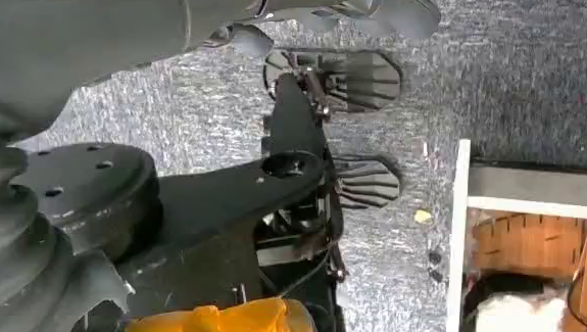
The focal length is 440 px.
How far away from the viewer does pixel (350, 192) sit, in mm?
921 mm.
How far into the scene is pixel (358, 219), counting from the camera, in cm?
95.8 cm.
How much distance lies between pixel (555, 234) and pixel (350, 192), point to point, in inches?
15.4 in.
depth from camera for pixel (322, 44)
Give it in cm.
81.6 cm.
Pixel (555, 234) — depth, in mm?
748 mm.
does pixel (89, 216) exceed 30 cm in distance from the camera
No.
